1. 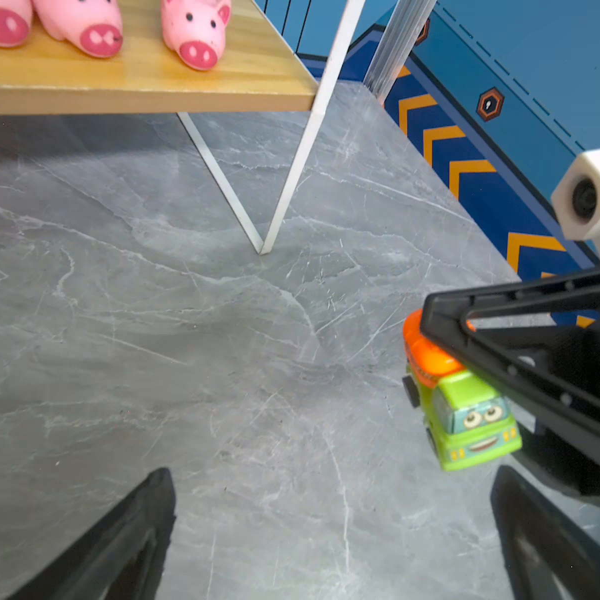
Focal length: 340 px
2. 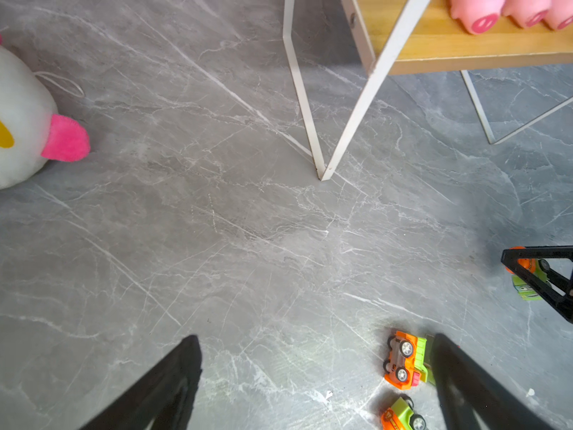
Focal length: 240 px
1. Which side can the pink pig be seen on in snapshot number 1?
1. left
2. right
1. left
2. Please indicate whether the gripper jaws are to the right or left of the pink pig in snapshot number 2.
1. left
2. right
1. left
